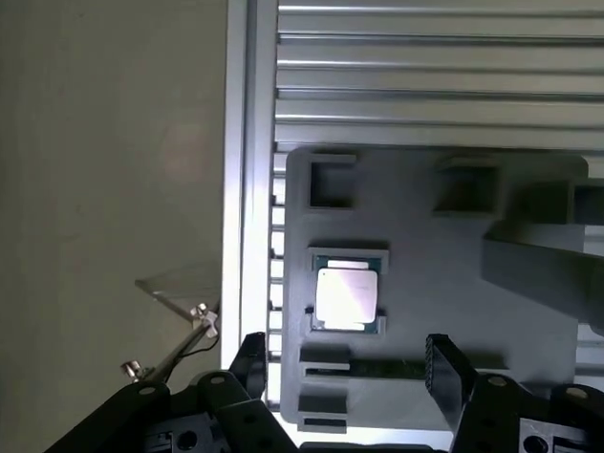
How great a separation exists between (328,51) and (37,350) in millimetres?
1319

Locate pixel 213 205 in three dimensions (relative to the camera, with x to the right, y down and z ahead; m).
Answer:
(-0.261, -0.060, 1.113)

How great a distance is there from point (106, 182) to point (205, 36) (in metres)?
0.523

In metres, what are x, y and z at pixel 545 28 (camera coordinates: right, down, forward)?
(0.174, -0.142, 0.269)

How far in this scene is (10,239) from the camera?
3.779 ft

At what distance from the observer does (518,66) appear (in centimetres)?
27.0

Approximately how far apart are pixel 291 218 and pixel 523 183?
0.168 m

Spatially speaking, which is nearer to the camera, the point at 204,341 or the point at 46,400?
the point at 204,341

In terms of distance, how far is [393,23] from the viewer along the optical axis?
0.895 feet

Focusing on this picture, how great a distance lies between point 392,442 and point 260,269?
166mm

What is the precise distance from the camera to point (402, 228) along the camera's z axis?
0.890 feet

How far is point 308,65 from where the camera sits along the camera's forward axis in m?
0.277

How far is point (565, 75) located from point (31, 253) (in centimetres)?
136.4

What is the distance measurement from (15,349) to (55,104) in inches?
30.22

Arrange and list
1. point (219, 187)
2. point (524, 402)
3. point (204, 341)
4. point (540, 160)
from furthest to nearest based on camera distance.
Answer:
1. point (219, 187)
2. point (204, 341)
3. point (540, 160)
4. point (524, 402)

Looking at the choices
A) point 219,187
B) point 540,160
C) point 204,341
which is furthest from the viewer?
point 219,187

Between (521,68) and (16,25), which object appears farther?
(16,25)

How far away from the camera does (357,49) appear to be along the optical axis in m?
0.275

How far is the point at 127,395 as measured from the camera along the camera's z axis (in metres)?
0.094

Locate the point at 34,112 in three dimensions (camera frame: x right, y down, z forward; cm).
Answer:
(-81.3, -34.8, 113.9)

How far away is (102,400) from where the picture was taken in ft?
3.759

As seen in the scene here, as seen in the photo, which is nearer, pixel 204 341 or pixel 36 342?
pixel 204 341

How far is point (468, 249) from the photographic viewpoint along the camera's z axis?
0.884 ft
